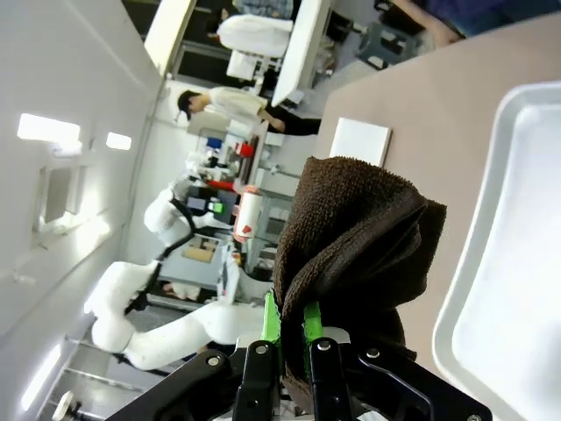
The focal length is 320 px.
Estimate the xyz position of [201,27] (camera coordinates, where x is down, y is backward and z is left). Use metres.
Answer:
(-3.515, -5.103, 1.480)

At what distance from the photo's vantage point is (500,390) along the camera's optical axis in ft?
0.833

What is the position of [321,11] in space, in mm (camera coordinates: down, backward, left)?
(-1172, -1560, -231)

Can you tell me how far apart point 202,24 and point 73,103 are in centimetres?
369.0

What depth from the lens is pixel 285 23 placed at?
3.113 m

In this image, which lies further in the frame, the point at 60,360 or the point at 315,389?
the point at 60,360

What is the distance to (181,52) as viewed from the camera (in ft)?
17.120

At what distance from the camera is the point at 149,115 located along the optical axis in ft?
16.787

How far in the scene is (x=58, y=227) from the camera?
269.0 centimetres

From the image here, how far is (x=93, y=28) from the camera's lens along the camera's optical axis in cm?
225.9

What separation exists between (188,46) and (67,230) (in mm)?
4047

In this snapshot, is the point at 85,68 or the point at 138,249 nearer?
the point at 85,68

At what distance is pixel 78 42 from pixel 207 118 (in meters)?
3.250

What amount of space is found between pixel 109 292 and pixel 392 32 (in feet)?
7.270

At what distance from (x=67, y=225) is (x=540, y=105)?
3720 millimetres

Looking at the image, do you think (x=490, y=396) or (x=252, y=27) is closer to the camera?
(x=490, y=396)

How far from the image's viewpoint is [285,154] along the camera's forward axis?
4223 millimetres

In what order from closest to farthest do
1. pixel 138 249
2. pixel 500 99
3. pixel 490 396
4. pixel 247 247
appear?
1. pixel 490 396
2. pixel 500 99
3. pixel 247 247
4. pixel 138 249

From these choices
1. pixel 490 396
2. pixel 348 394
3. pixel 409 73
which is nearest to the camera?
pixel 348 394

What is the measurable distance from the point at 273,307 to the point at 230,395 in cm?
4.2

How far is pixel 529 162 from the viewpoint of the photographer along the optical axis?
0.958 feet

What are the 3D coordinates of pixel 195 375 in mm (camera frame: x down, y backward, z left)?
(49, -88, 26)

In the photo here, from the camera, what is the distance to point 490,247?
0.332m
